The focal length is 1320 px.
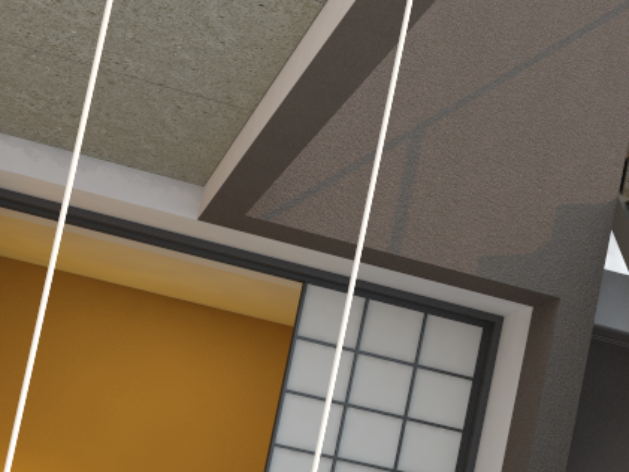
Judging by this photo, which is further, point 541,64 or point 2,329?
point 2,329

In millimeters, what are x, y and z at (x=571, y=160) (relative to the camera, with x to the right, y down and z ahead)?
(1122, -323, 5858)

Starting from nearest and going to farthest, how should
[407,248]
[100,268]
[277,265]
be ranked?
1. [407,248]
2. [277,265]
3. [100,268]

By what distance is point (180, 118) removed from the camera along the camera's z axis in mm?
4897

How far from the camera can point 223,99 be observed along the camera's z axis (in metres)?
4.58

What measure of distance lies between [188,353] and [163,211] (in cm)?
322

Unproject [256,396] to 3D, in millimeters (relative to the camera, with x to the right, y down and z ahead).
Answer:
(-395, 1076, 8871)

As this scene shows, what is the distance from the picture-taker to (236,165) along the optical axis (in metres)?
4.78

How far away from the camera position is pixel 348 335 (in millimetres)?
6300

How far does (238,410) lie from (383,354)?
2.71m

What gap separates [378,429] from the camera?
6250 millimetres

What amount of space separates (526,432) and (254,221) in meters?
1.49

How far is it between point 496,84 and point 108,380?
12.8 ft

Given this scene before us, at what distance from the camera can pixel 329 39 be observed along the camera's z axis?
3458 millimetres

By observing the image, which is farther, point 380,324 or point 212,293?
point 212,293

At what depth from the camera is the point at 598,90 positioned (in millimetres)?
5943

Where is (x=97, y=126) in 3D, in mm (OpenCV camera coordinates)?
(-825, -407, 5221)

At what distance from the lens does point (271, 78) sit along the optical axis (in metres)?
4.28

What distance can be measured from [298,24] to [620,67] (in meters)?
2.59

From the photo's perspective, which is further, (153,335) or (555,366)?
(153,335)

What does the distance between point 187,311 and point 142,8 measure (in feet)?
16.6

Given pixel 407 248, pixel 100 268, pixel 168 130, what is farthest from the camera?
pixel 100 268

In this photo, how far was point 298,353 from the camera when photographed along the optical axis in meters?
6.23
